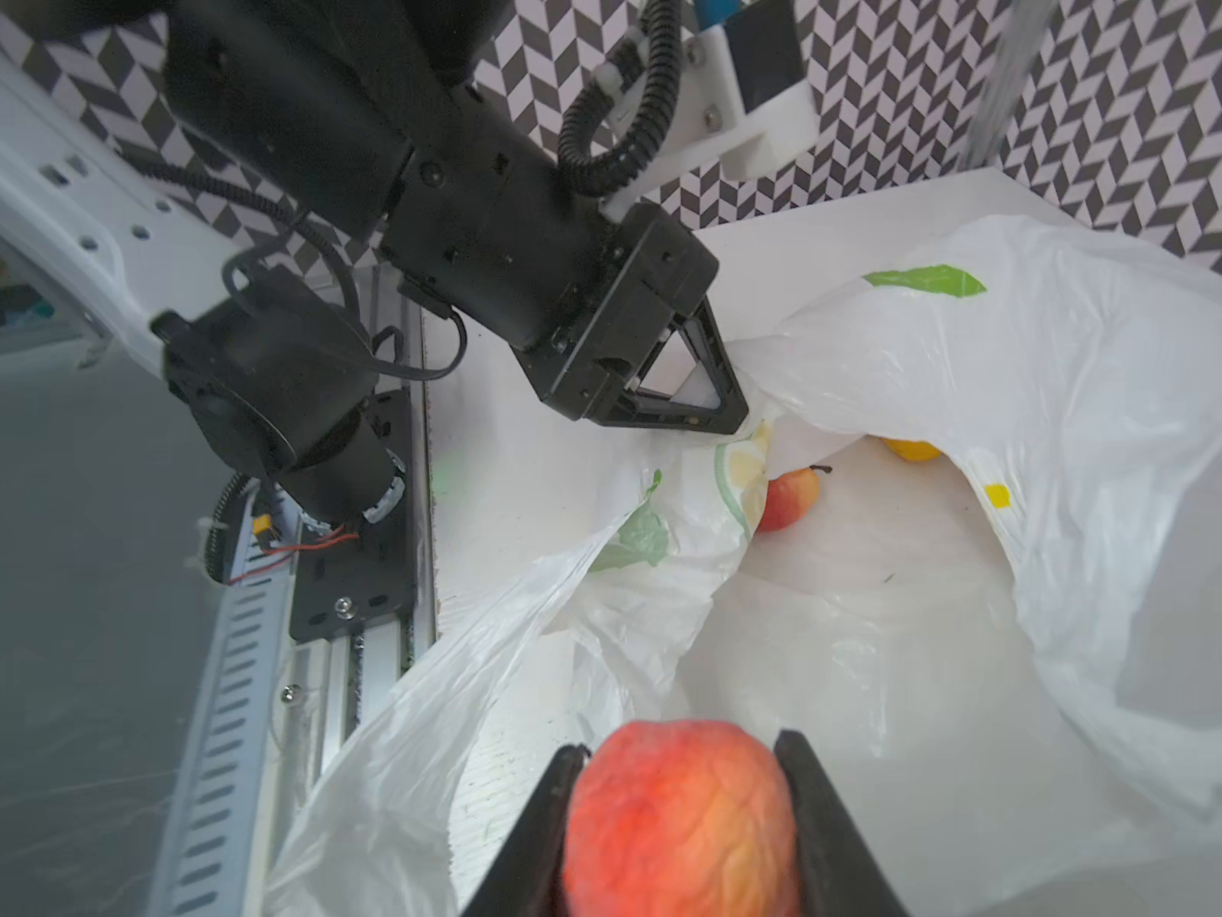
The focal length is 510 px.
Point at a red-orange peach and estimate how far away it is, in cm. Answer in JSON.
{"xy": [680, 823], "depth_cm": 6.7}
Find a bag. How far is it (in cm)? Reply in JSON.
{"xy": [940, 641], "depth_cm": 29.5}
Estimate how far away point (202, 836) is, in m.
0.25
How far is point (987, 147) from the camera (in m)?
0.67
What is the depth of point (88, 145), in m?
0.23
